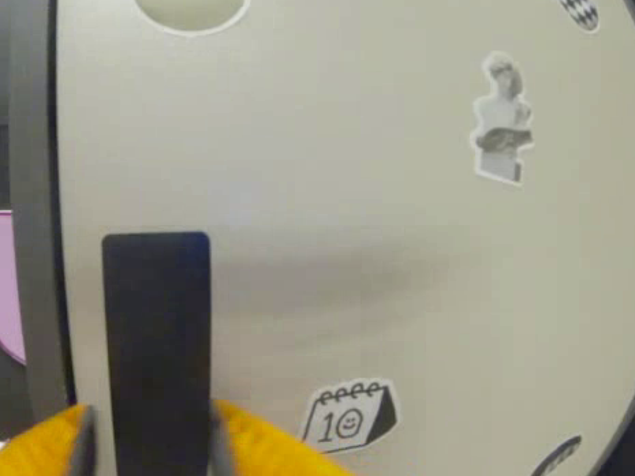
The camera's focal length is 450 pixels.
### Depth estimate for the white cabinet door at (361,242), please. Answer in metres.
0.157 m

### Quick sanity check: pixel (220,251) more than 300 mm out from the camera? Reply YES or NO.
NO

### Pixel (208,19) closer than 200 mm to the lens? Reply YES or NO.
YES

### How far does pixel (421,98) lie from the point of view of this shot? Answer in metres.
0.163 m

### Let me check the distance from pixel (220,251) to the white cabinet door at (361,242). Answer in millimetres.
49 mm

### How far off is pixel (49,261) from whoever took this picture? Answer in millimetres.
122 mm

